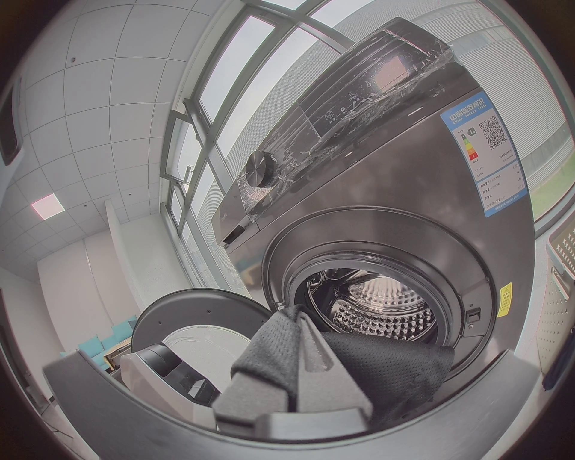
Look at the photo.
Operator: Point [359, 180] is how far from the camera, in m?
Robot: 0.16 m.
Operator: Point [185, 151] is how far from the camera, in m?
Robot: 1.96 m.
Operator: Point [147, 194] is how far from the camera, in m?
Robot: 2.59 m.
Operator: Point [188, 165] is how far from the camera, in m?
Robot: 1.93 m.
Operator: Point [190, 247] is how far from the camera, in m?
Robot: 3.07 m.
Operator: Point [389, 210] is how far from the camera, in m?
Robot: 0.15 m.
